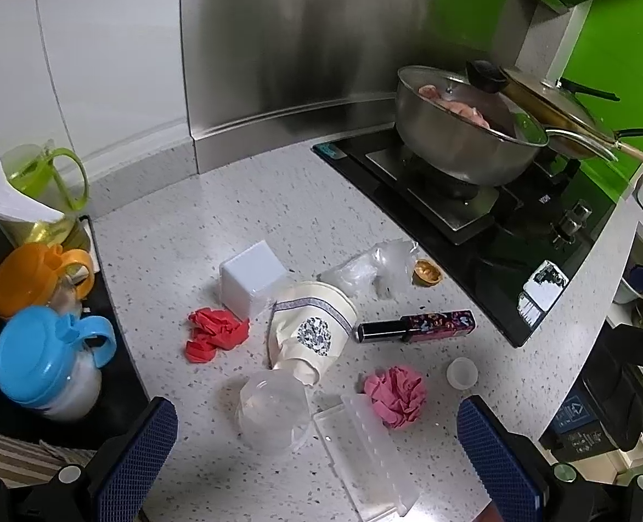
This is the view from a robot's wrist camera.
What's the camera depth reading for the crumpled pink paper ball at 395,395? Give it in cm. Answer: 26.3 centimetres
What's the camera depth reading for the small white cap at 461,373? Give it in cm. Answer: 31.0 centimetres
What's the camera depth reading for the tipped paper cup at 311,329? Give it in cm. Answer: 29.0 centimetres
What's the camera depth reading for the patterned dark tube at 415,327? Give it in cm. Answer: 31.3 centimetres
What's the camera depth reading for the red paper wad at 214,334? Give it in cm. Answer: 27.2 centimetres
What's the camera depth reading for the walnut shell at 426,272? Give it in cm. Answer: 38.0 centimetres
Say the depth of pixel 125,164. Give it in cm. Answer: 37.3 centimetres
